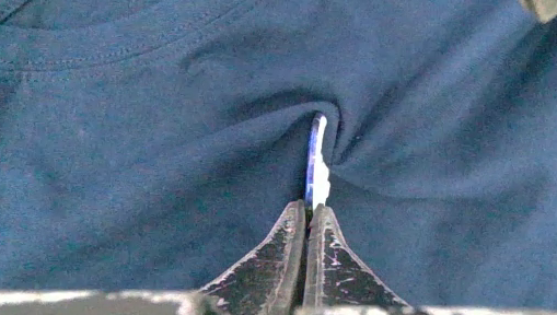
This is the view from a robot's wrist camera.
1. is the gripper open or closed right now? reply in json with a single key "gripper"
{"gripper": "closed"}
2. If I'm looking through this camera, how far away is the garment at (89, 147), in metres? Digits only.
0.176
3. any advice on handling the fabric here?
pull gently so it doesn't snag
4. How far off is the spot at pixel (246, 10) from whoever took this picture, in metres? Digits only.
0.179
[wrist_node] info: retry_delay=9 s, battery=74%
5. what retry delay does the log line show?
the retry delay is 9 s.
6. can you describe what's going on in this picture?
a gripper with dark, worn fingers is reaching in over dark blue fabric that looks like a shirt, with a stitched seam near the top left. a thin blue and white item is at the fingertips, and the cloth is creased around it.
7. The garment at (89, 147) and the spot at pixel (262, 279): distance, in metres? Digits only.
0.113
